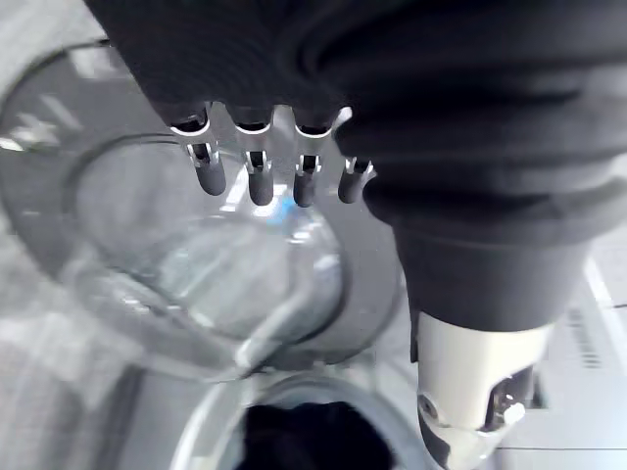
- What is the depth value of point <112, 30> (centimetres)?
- Around 6.6 cm
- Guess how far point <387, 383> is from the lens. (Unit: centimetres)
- Around 40.3 cm
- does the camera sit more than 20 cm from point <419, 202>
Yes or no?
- No
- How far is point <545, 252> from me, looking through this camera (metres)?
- Around 0.065 m
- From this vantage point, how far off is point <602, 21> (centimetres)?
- Around 4.1 cm
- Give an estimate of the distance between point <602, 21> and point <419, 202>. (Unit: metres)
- Around 0.040 m
